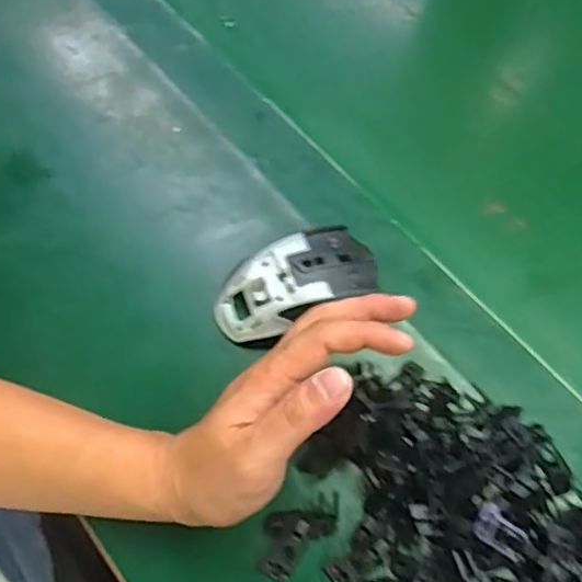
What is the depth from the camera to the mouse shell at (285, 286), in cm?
45.8
